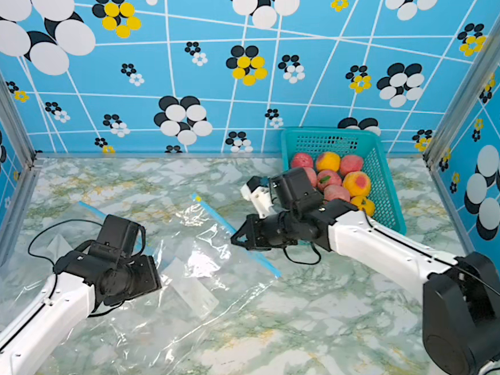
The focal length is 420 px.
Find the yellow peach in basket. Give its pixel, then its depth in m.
(329, 161), 1.143 m
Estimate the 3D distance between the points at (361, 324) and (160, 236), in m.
0.503
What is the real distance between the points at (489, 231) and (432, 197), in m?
0.155
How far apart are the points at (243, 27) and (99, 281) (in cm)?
68.1
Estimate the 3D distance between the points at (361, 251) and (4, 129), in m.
0.973
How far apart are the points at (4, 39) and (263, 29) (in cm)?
60.4
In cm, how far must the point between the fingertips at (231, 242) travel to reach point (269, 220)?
12.8
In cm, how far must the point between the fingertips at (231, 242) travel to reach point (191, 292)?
13.8
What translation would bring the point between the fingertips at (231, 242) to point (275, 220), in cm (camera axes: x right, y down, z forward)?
7.7, -5.3, -10.7
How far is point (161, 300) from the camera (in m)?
0.900
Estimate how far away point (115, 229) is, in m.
0.669
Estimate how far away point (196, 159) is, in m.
1.223
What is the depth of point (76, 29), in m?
0.975
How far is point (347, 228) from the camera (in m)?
0.629
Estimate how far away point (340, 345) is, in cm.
88.4
